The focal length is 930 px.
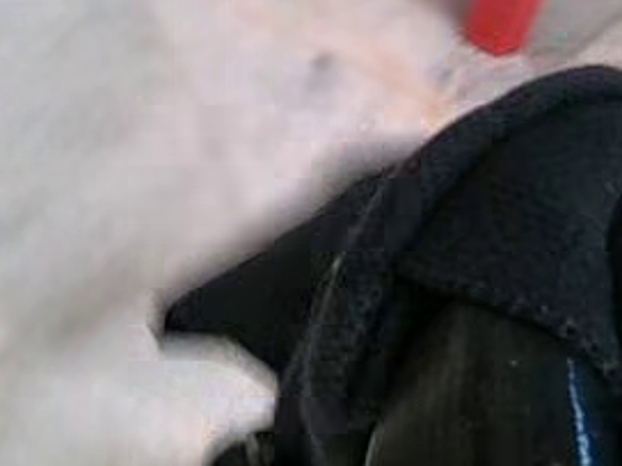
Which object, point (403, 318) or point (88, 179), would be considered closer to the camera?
point (403, 318)

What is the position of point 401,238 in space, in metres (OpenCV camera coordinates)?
(0.007, 0.000, 0.071)

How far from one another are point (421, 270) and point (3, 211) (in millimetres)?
701

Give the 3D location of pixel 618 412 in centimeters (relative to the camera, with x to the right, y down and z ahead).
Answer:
(2.0, 1.2, 6.0)

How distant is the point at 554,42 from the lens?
2.831 ft

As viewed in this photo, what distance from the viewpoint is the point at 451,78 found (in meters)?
0.835

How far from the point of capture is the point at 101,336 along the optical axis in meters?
0.705

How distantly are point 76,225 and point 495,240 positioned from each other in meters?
0.693

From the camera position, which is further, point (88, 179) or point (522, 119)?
point (88, 179)

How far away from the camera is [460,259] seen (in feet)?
0.222

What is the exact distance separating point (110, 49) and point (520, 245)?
0.768 metres

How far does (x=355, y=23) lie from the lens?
0.840 m

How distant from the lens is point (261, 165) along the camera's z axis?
781mm

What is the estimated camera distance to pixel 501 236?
0.226 ft

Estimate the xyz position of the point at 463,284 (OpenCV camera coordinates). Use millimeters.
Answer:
(11, 4, 66)

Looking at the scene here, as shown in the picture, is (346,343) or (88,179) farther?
(88,179)

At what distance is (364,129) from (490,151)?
2.408 feet

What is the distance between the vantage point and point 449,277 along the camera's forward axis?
6.7cm

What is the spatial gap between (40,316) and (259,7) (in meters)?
0.326

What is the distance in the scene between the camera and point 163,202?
75.5 centimetres

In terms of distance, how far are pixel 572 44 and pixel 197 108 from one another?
360 mm
